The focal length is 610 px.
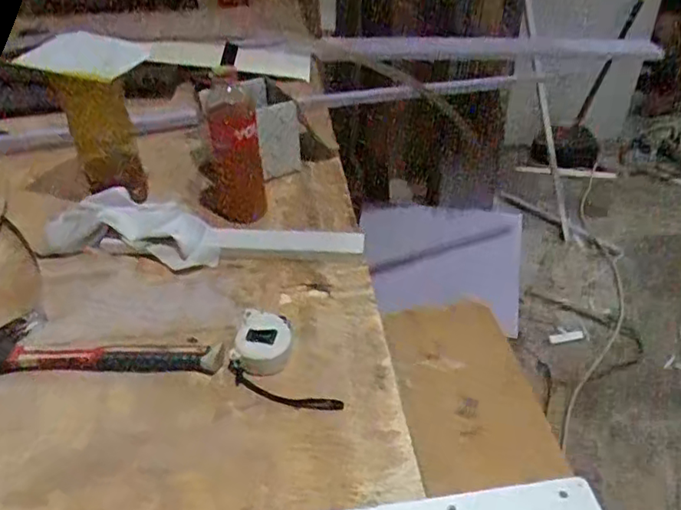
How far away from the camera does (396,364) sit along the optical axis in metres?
0.672

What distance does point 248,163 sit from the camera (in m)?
0.942

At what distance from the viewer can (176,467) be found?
0.584 metres

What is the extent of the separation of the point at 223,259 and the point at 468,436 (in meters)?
0.403

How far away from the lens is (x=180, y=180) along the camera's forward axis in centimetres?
99.8

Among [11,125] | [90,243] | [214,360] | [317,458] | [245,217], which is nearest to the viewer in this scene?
[317,458]

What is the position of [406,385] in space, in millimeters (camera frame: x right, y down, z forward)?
(71, 141, 656)

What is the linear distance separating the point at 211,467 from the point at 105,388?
6.38 inches

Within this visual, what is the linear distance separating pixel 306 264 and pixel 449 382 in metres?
0.257

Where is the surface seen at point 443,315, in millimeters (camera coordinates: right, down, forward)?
(120, 71, 708)

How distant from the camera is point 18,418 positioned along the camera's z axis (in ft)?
2.103

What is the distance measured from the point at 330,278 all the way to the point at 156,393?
260 mm

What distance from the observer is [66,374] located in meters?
0.674

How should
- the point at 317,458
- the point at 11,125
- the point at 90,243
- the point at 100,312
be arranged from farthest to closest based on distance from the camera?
the point at 11,125 > the point at 90,243 > the point at 100,312 > the point at 317,458

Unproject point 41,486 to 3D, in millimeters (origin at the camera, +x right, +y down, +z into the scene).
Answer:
(-287, 223, 585)

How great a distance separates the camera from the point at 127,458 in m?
0.594

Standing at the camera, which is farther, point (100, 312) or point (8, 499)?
point (100, 312)

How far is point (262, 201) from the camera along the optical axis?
0.976 meters

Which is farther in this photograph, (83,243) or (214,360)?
(83,243)

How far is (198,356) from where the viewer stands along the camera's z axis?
67.2 centimetres

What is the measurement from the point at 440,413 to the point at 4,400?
46.5 centimetres

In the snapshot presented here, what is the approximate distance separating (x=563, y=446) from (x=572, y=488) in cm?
6.0

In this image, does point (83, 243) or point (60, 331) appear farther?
point (83, 243)
